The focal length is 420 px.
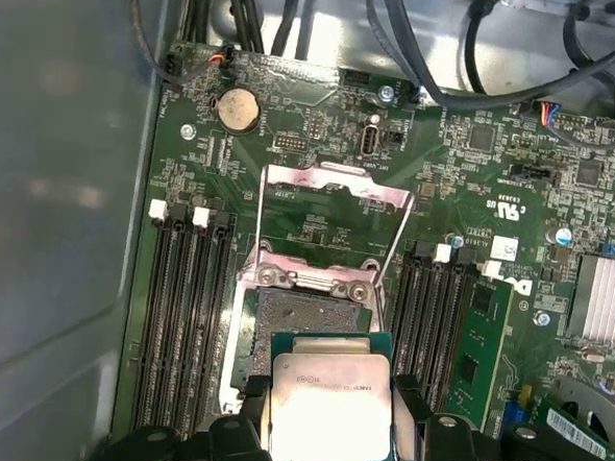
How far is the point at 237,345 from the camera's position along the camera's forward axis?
8.31 inches

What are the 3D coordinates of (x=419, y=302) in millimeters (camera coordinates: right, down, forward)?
(57, 37, 208)

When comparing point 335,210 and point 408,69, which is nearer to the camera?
point 408,69

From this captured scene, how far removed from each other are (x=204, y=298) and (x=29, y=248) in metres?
0.092

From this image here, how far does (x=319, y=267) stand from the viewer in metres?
0.206

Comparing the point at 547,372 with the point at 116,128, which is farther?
the point at 547,372

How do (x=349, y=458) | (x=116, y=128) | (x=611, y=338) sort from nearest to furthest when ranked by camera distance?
(x=349, y=458) < (x=116, y=128) < (x=611, y=338)

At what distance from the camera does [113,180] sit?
179mm

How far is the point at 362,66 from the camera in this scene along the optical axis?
219 millimetres

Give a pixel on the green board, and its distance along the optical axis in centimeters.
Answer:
(469, 174), 20.9 centimeters

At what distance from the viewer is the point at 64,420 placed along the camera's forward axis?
175mm

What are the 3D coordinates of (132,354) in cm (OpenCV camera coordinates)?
(-9.0, 6.3, 21.2)

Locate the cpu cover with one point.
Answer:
(337, 179)

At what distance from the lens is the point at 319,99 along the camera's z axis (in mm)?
207

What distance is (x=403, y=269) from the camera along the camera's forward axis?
20.8 centimetres

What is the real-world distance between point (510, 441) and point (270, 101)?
172mm

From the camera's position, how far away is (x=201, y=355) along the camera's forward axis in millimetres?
209

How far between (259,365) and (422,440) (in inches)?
4.61

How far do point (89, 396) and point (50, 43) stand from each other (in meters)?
0.154
